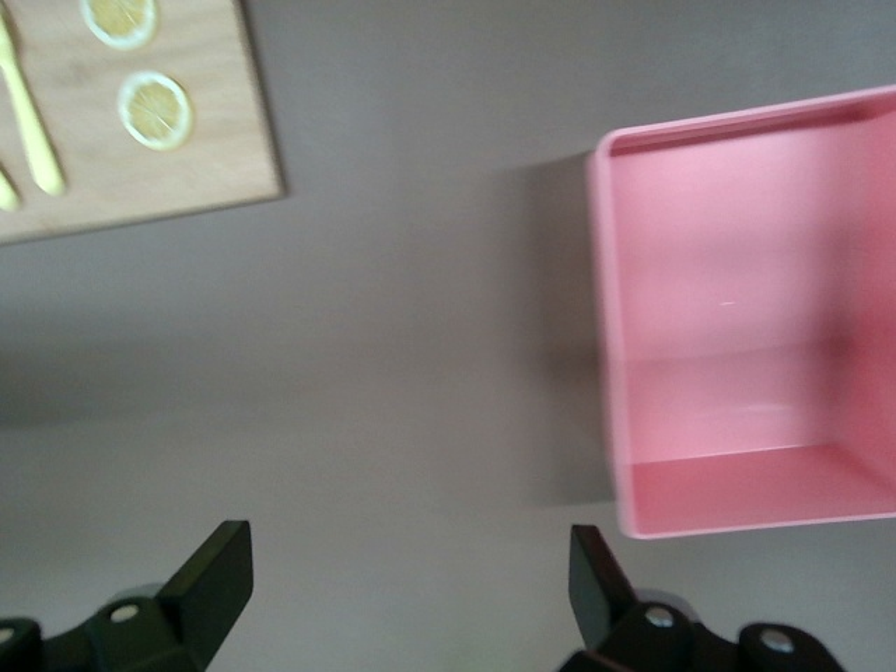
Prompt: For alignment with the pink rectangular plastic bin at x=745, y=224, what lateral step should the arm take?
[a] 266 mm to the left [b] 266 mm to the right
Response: [b] 266 mm to the right

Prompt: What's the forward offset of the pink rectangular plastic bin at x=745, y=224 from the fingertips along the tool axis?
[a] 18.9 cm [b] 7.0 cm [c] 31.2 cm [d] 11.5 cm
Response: [c] 31.2 cm

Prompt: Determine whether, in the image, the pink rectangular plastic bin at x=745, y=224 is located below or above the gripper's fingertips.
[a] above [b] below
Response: [a] above

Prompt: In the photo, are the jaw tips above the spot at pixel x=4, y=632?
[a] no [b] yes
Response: [b] yes

